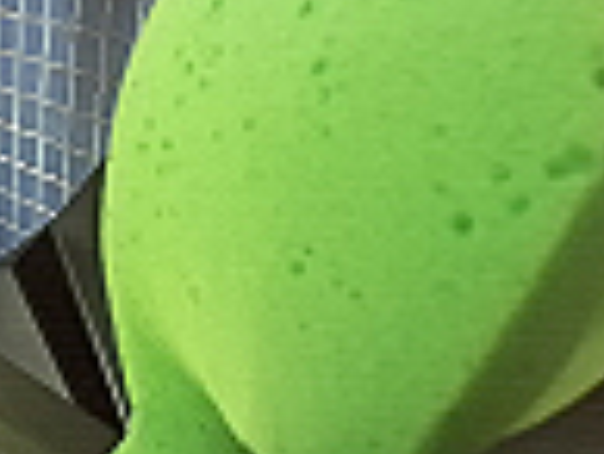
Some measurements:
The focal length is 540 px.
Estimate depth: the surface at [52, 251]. around 409 millimetres
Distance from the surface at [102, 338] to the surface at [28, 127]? around 458 millimetres
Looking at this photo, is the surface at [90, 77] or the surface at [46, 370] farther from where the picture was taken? the surface at [90, 77]
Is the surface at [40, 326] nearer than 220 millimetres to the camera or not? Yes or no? no
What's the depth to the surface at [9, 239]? around 787 millimetres
